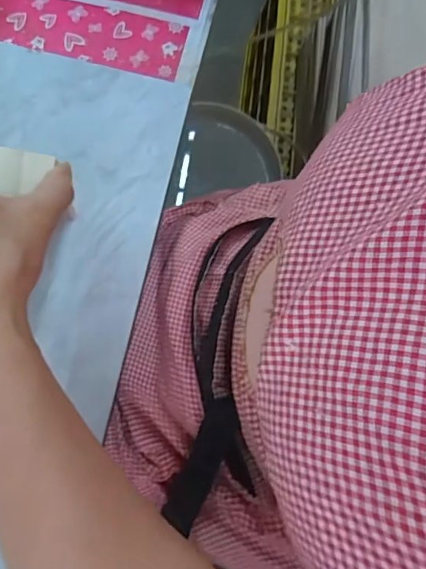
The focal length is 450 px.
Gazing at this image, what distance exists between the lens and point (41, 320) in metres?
0.367

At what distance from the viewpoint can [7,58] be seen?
401 millimetres

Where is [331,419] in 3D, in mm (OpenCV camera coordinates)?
(42, 48, 187)

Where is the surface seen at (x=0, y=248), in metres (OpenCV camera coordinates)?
(-0.111, -0.018, 0.219)

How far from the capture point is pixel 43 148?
1.283 ft

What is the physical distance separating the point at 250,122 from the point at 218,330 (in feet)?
1.849

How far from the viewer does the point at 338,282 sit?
19.5 centimetres

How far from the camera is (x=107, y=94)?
1.359 ft

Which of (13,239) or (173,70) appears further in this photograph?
(173,70)

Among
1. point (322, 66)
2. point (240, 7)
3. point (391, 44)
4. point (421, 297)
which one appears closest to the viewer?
point (421, 297)

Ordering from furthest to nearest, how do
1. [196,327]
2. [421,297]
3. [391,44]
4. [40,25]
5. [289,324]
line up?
[391,44]
[40,25]
[196,327]
[289,324]
[421,297]

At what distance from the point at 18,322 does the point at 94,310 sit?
171 millimetres

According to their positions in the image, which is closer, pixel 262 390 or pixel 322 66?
pixel 262 390

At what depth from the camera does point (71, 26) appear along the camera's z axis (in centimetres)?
42.6

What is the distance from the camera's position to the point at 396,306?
0.186 m

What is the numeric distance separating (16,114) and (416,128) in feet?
1.144

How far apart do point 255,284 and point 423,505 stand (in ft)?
0.541

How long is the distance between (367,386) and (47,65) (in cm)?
40.8

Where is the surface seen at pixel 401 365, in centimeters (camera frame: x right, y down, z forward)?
(6.4, 2.6, 17.5)

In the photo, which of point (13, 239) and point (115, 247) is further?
point (115, 247)

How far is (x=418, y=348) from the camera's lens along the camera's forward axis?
0.574ft

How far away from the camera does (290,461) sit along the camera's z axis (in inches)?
7.86

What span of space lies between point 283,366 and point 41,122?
0.328m
